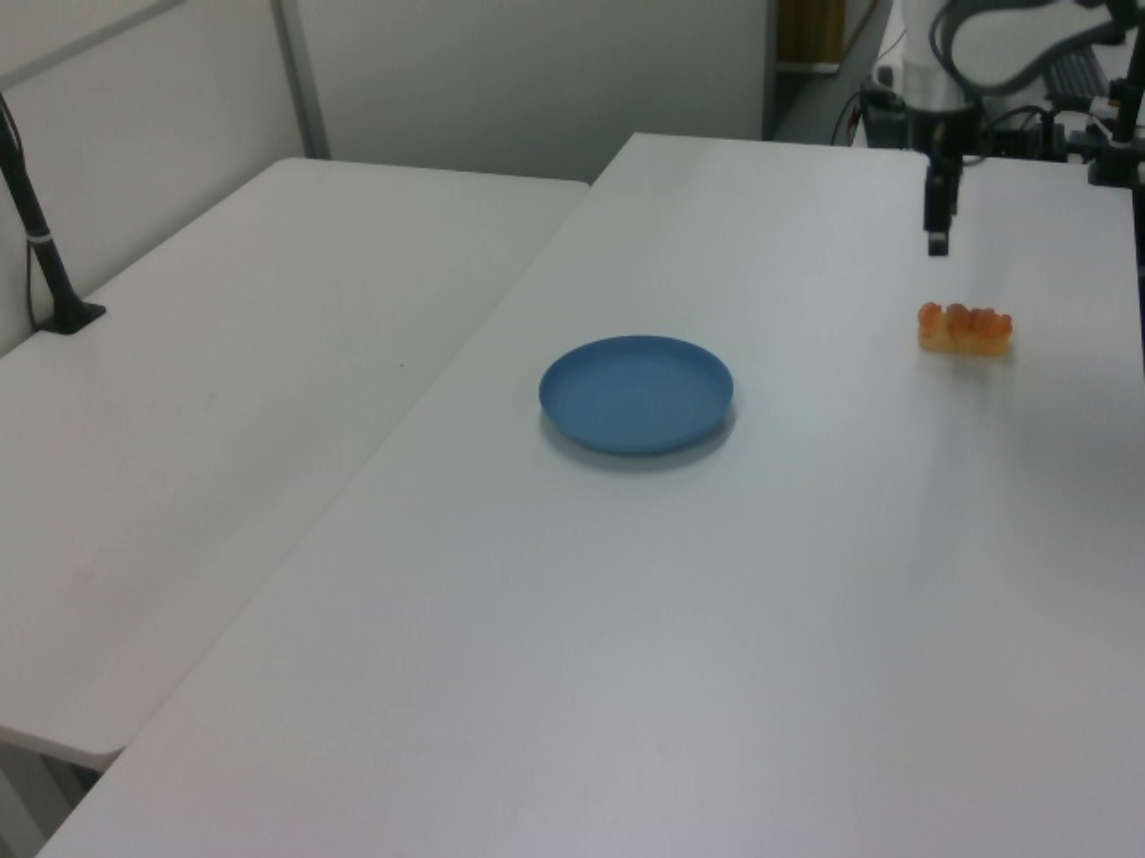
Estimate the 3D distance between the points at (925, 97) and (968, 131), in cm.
6.4
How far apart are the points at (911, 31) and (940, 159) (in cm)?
14.1
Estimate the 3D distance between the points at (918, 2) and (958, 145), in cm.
16.0
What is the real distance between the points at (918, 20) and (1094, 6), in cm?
19.8
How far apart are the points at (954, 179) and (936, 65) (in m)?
0.14
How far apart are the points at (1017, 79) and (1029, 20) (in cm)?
5.3
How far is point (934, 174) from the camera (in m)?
1.17
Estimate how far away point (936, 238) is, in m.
1.21
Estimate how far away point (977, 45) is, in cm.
97.0
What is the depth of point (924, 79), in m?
1.11
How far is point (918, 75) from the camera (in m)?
1.11
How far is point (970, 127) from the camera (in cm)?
114.5
